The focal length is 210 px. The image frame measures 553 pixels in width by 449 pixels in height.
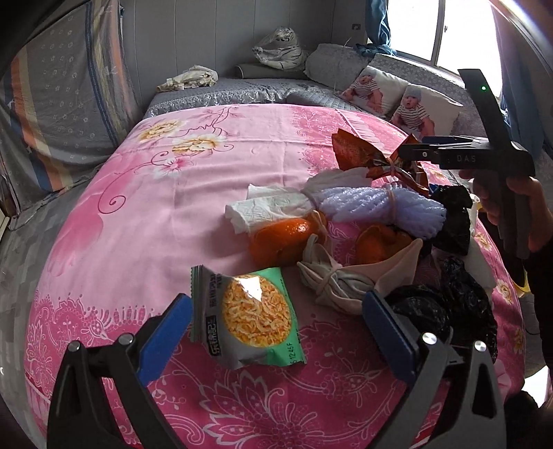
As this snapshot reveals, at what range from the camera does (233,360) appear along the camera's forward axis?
0.101m

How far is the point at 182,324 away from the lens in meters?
0.096

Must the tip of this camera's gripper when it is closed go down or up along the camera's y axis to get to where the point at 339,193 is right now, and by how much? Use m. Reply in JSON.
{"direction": "up", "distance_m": 0.071}

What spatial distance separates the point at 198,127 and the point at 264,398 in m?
0.446

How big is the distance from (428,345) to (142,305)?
0.195 m

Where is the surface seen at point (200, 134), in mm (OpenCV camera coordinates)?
(-145, -190, 352)

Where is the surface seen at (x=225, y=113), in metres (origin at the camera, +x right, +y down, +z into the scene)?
(-0.117, -0.278, 0.420)

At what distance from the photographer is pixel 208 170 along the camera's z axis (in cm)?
27.2

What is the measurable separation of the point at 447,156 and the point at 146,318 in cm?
29.6

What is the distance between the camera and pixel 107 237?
193 mm

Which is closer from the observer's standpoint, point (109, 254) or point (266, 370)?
point (266, 370)

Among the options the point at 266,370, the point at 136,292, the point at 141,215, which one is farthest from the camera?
the point at 141,215

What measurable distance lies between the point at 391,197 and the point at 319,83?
209.5 centimetres

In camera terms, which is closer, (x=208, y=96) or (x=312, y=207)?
(x=312, y=207)

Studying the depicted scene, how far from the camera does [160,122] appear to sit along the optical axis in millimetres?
407

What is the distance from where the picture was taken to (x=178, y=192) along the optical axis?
0.807ft

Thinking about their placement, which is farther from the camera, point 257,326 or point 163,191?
point 163,191

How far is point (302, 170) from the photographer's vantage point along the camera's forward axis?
0.935 feet

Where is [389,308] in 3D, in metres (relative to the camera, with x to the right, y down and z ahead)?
(0.051, 0.034, 0.084)

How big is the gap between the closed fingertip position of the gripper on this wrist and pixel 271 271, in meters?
0.023

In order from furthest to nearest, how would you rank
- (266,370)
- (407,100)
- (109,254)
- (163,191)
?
(407,100), (163,191), (109,254), (266,370)

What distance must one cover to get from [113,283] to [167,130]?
35.3 cm

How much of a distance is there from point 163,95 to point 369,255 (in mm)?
1686

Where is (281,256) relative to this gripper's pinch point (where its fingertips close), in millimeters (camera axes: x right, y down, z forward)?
(4, -17, 40)

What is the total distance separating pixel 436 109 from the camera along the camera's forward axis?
0.760 meters

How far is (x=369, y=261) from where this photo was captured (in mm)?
169

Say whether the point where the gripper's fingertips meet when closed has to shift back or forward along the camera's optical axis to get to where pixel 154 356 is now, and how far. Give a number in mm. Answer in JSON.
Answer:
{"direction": "back", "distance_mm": 65}
